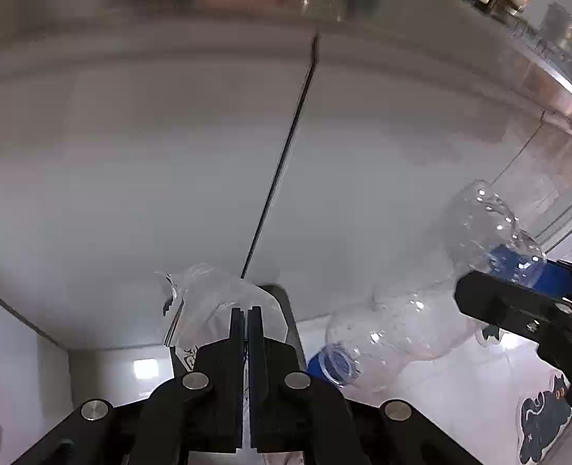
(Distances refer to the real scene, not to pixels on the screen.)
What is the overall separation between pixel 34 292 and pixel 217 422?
416 mm

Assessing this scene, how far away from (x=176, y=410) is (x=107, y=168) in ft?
0.678

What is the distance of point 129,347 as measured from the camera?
0.656 meters

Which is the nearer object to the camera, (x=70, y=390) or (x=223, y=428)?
(x=223, y=428)

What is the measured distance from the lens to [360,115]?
247 mm

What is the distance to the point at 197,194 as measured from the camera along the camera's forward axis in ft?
0.897

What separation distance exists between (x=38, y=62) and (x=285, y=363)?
7.59 inches

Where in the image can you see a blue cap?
[331,362]

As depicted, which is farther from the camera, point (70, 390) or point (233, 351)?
point (70, 390)

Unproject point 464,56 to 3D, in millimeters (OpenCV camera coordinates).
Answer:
(147, -138, 199)

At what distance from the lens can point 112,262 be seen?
0.327 meters

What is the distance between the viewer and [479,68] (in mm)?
215

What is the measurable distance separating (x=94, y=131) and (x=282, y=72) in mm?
132

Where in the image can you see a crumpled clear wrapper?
(210, 296)

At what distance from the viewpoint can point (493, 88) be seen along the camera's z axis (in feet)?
0.796

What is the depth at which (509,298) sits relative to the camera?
9.8cm

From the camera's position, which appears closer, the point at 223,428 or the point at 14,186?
the point at 223,428

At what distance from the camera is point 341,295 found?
0.697 metres

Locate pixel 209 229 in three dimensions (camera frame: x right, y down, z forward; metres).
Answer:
(-0.079, -0.004, 0.326)
